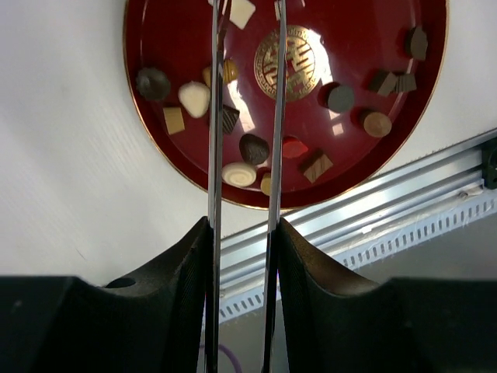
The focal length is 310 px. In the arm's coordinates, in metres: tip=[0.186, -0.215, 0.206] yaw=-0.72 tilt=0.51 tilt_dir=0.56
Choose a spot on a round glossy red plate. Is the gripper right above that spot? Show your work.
Round glossy red plate: at (342, 40)
Going straight down, the gripper lands at: (215, 138)
Error right in the picture ≈ 0.127 m
Error up in the picture ≈ 0.096 m
Picture right, in the arm's axes = (cos(yaw), sin(yaw)) = (cos(-0.72), sin(-0.72)) = (0.752, -0.659)
Picture up, in the arm's axes = (-sin(yaw), cos(yaw)) = (0.659, 0.752)
Move = error right * picture right + error up * picture up = 0.127 * (0.752, -0.659) + 0.096 * (0.659, 0.752) = (0.159, -0.012) m
New position = tip + move = (0.186, -0.215) + (0.159, -0.012) = (0.345, -0.227) m
Distance to move = sqrt(0.159^2 + (-0.012)^2) = 0.159 m
Lined up (within 0.02 m)? 0.159 >= 0.02, so no
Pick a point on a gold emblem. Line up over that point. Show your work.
Gold emblem: at (303, 77)
Going straight down, the gripper lands at: (215, 138)
Error right in the picture ≈ 0.090 m
Error up in the picture ≈ 0.061 m
Picture right, in the arm's axes = (cos(yaw), sin(yaw)) = (cos(-0.72), sin(-0.72)) = (0.752, -0.659)
Picture up, in the arm's axes = (-sin(yaw), cos(yaw)) = (0.659, 0.752)
Move = error right * picture right + error up * picture up = 0.090 * (0.752, -0.659) + 0.061 * (0.659, 0.752) = (0.108, -0.013) m
New position = tip + move = (0.186, -0.215) + (0.108, -0.013) = (0.294, -0.228) m
Distance to move = sqrt(0.108^2 + (-0.013)^2) = 0.109 m
Lined up before moving (within 0.02 m)? 0.109 >= 0.02, so no
